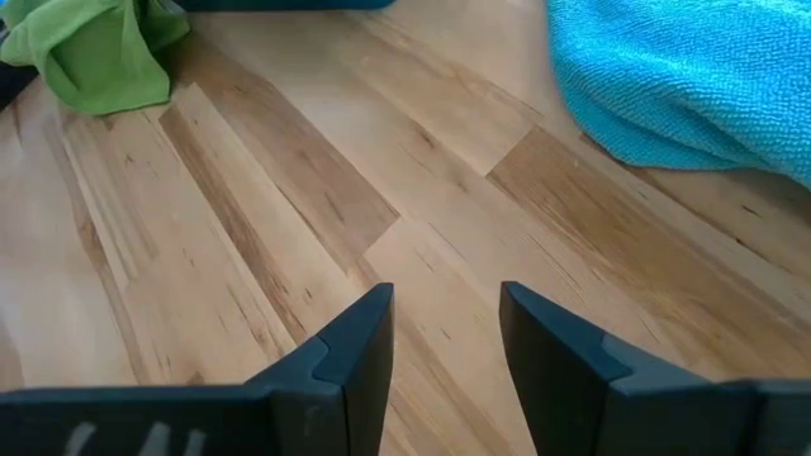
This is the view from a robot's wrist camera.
Prompt: Compute the left/right, up/down and forward/back components of the move to the green towel @ x=89, y=39, in the hand frame. Measure in centimeters. Format: JSON Positive means right and down and forward.
Response: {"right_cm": -28.0, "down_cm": -8.5, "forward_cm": 27.7}

Prompt: Hey, is the hand aimed at the blue towel @ x=682, y=71 to within about 5 centimeters? Format: JSON
Response: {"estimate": false}

Prompt: Report the distance the blue towel @ x=682, y=71 lies ahead of the fingertips along the gripper's heading. Measure in centimeters. Format: JSON
Response: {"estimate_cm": 7.2}

